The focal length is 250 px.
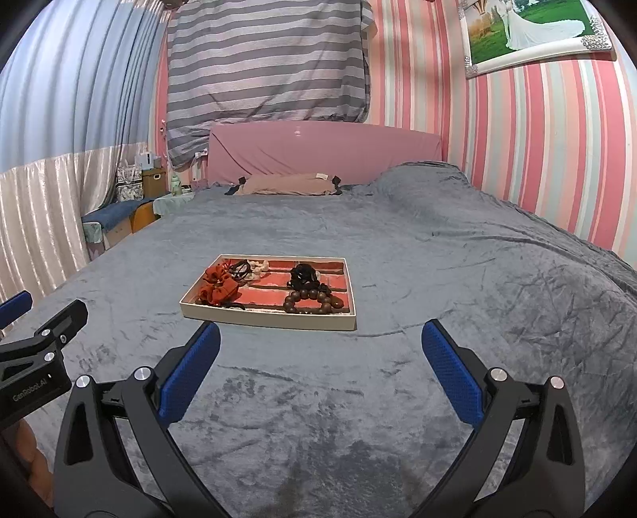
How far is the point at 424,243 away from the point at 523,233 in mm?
360

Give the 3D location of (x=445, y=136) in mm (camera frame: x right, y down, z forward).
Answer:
(1108, -1020, 1762)

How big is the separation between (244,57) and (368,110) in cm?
113.9

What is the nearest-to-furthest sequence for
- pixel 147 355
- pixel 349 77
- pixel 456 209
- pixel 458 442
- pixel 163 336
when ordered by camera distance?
pixel 458 442 → pixel 147 355 → pixel 163 336 → pixel 456 209 → pixel 349 77

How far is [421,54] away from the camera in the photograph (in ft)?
5.06

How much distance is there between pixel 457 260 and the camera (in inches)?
24.81

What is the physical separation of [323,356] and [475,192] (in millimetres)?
1417

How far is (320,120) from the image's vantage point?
180.6cm

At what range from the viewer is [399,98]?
1750 millimetres

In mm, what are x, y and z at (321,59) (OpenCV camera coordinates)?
(28, -1549, 1517)

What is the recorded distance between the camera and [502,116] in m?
1.02

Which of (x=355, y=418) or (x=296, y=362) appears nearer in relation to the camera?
(x=355, y=418)

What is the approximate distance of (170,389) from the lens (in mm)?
62

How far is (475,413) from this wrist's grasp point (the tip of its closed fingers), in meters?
0.09

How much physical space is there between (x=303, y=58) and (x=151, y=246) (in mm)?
1774

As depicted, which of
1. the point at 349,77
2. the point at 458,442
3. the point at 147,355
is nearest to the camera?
the point at 458,442

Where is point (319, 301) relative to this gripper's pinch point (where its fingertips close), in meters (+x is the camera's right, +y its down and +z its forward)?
(0.001, 0.060, 0.363)

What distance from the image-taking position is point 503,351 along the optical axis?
1.042 ft

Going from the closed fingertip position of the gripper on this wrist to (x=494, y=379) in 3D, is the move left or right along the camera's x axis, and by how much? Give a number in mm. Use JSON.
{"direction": "right", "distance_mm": 60}

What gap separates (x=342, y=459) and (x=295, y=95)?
2114 millimetres

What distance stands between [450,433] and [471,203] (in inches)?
43.15

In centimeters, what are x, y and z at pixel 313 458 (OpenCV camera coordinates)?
(-0.5, 22.5, 20.2)

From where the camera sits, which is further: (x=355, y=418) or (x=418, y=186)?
(x=418, y=186)

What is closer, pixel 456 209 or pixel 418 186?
pixel 456 209

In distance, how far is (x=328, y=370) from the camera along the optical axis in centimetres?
33.2

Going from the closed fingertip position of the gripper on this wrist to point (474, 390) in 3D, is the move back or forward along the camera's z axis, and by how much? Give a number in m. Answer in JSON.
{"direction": "back", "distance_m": 0.068}

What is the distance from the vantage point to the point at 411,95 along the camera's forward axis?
173.0 centimetres
